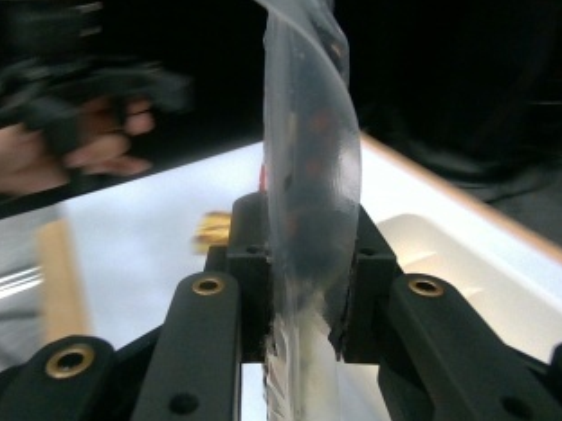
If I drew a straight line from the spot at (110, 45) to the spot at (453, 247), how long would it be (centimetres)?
100.6 centimetres
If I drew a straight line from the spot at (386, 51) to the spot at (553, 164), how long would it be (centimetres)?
86.6 centimetres
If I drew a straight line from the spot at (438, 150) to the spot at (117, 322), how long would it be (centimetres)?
160.6 centimetres
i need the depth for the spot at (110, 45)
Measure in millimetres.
1014 millimetres
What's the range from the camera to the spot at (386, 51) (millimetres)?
1512 millimetres
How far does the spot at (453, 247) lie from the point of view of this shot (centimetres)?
37.9 centimetres
